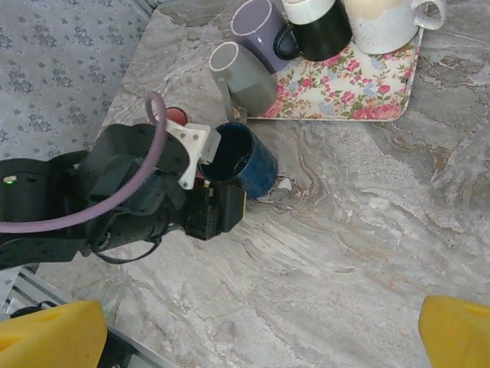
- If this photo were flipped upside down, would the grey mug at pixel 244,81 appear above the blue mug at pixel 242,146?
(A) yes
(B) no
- B
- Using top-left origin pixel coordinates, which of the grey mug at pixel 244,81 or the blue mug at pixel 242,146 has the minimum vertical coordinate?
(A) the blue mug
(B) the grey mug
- B
